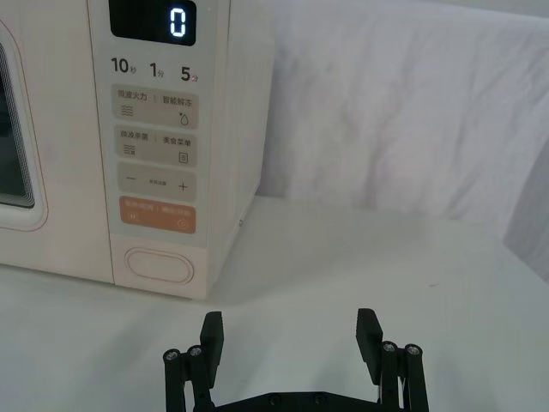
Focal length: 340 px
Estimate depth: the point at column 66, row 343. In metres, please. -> 0.241 metres
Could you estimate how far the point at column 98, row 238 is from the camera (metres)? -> 0.267 metres
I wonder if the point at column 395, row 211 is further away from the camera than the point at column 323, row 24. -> yes
